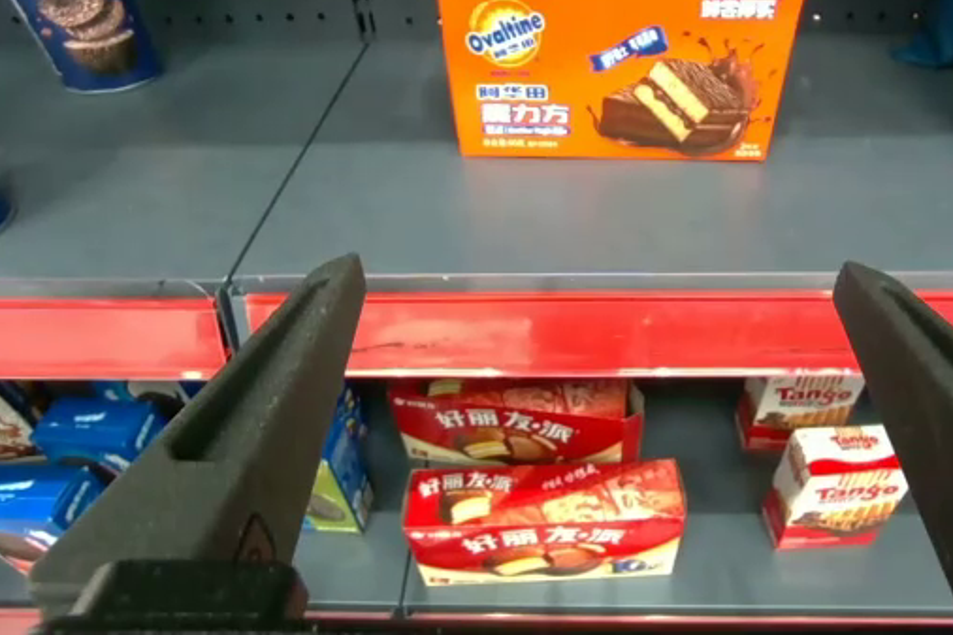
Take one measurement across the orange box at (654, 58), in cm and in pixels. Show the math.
True size ≈ 18.4 cm
Opposite edges: (447, 58), (788, 58)
Apparent size = 788 - 447 = 341 px
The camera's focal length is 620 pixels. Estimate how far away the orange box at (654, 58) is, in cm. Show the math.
Distance = focal length × true size / apparent size = 620 × 18.4 / 341 = 33.5 cm
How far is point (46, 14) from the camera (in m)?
0.39
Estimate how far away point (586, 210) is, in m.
0.33
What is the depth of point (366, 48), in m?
0.48
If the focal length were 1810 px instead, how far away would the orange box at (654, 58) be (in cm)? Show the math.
Distance = focal length × true size / apparent size = 1810 × 18.4 / 341 = 97.7 cm
